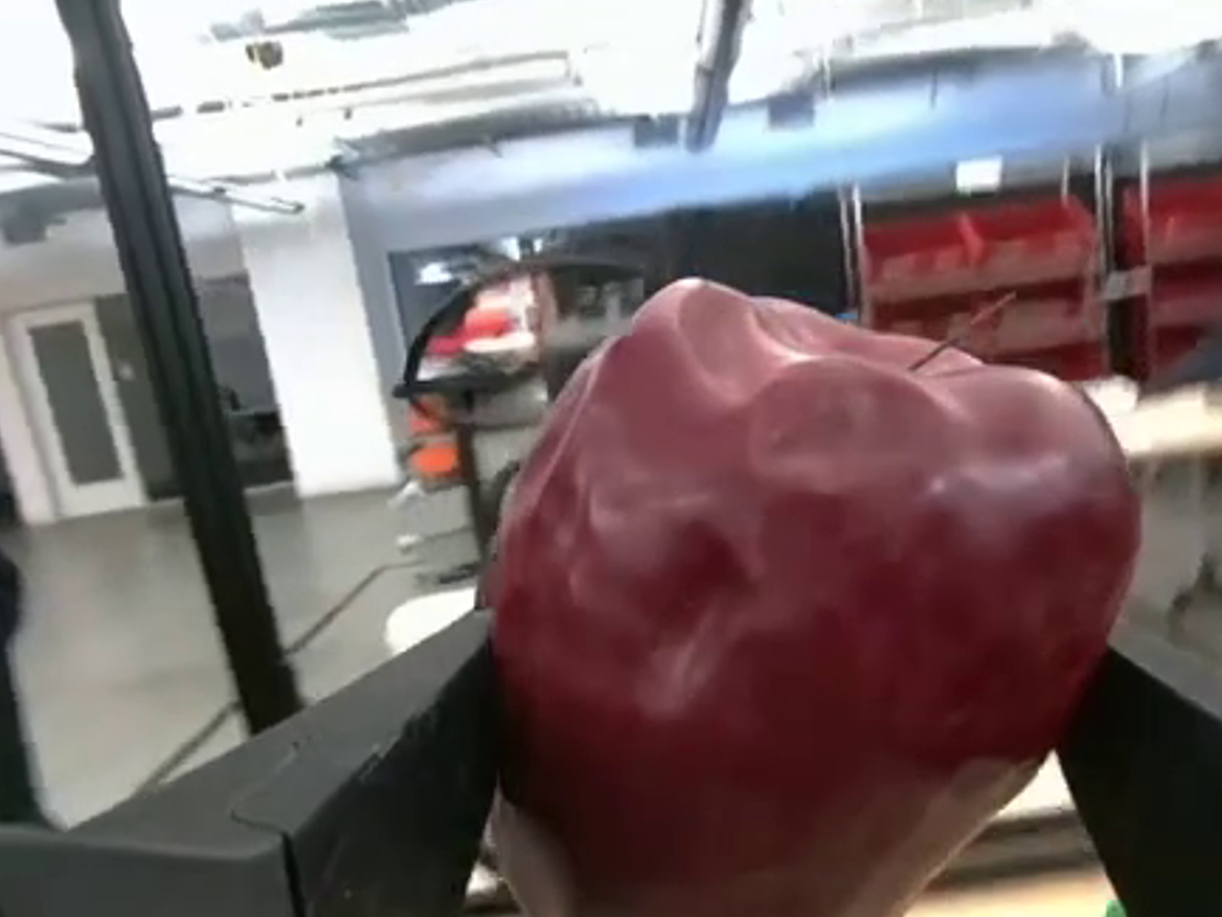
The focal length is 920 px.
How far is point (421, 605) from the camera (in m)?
2.552
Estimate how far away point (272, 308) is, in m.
5.477
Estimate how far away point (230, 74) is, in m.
4.123
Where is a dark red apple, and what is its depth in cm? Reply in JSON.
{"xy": [819, 540], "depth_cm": 7.7}
